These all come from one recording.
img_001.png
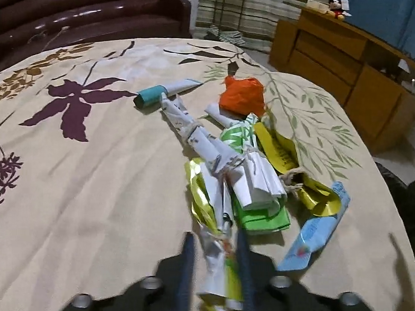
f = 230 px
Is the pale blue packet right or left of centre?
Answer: Right
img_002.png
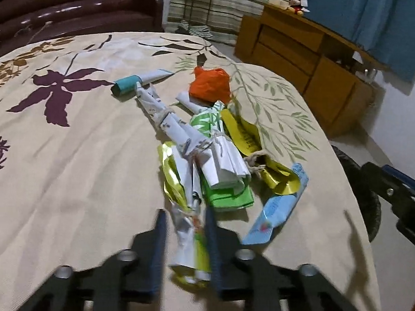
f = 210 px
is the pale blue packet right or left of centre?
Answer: Right
